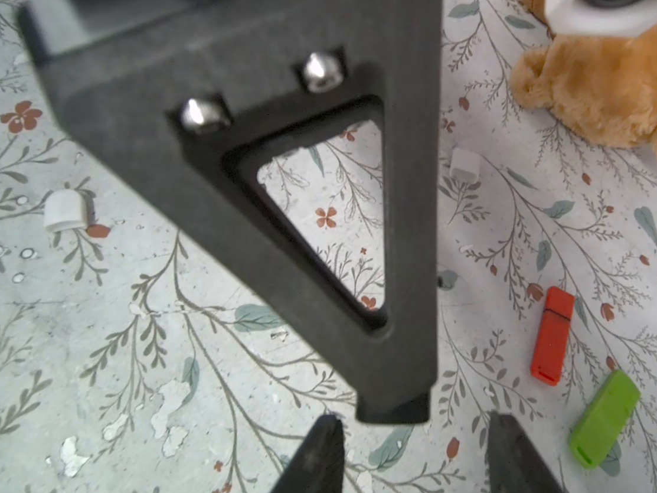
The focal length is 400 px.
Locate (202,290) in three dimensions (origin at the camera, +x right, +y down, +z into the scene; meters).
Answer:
(-0.064, 0.021, 0.236)

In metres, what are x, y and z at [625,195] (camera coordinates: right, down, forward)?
(0.233, -0.037, 0.268)

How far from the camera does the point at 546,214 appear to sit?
260mm

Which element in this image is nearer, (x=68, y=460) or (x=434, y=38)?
(x=434, y=38)

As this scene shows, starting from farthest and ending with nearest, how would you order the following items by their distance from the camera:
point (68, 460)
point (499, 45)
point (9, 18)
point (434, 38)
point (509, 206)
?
point (499, 45), point (9, 18), point (509, 206), point (68, 460), point (434, 38)

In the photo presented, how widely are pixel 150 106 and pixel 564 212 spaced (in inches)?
11.10

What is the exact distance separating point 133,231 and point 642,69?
318 mm

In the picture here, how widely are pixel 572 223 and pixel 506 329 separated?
0.314ft

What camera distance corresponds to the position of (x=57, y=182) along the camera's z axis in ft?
0.832

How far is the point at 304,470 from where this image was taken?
81 mm

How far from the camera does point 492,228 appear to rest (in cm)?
25.4

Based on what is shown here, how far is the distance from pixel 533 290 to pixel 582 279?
4.1 cm

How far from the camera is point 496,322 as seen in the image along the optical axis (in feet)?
0.766

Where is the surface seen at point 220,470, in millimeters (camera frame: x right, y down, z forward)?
(-47, 96, 208)

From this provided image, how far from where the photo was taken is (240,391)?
22.0cm

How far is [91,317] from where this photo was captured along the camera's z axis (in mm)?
230

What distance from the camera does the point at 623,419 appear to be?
208 millimetres

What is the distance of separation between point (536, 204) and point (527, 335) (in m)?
0.090

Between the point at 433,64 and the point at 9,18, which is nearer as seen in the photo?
the point at 433,64

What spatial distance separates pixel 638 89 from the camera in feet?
0.696

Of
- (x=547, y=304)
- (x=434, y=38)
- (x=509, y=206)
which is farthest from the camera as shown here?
(x=509, y=206)

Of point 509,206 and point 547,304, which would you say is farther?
point 509,206

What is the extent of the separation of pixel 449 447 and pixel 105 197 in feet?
0.750
